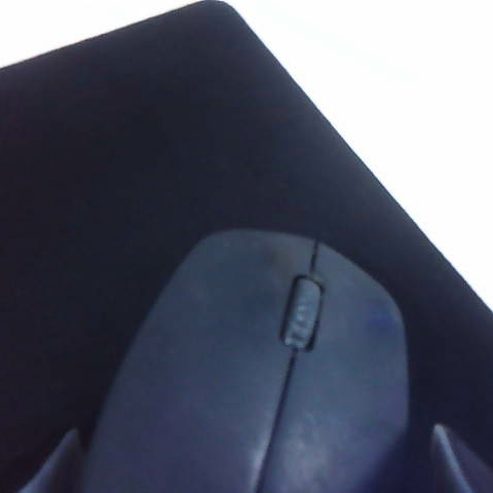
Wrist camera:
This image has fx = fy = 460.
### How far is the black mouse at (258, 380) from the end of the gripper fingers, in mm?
Around 12mm, I'd say.

